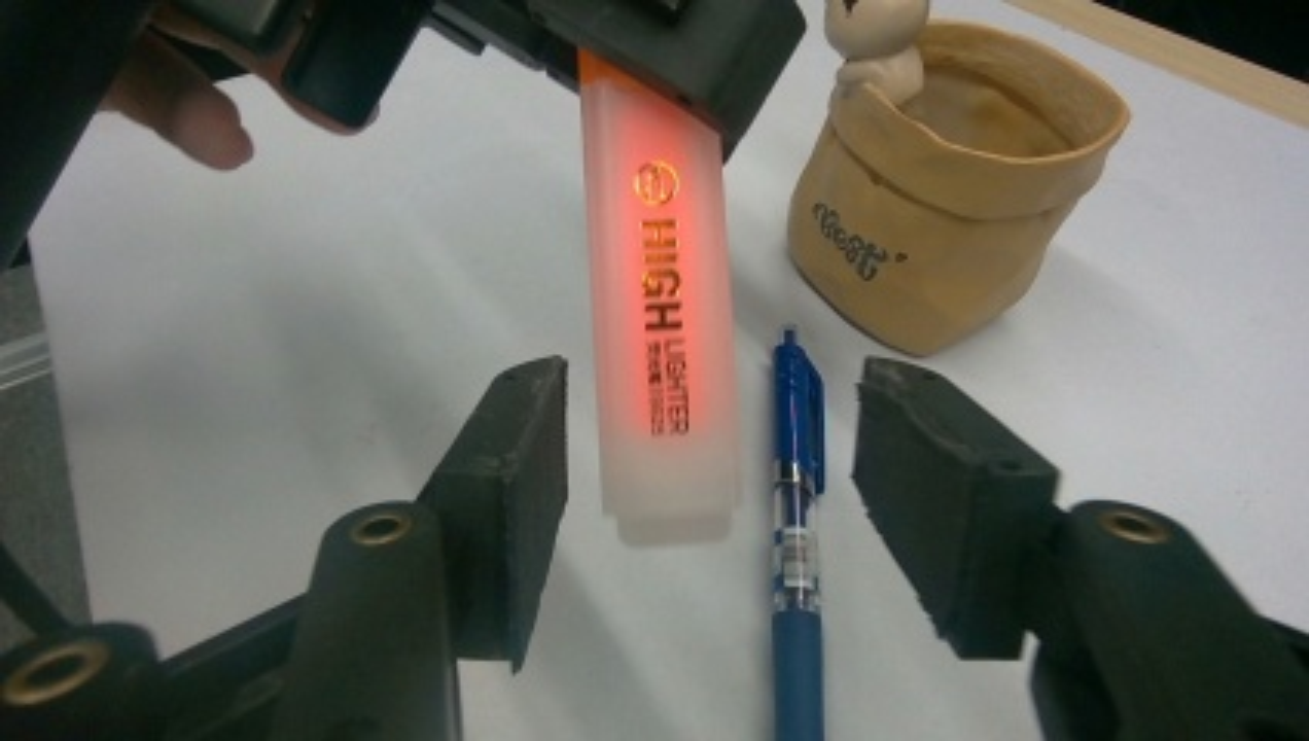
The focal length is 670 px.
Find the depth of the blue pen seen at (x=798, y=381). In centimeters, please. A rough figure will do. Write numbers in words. Twenty centimetres
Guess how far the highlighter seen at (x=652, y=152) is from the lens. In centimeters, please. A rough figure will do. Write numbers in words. Eleven centimetres
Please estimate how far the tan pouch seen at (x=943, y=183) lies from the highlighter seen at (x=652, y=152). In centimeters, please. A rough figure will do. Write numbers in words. Ten centimetres
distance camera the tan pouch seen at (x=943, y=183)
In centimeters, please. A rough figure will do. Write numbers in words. Seventeen centimetres
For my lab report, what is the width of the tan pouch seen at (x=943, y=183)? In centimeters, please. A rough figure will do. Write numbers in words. Seven centimetres
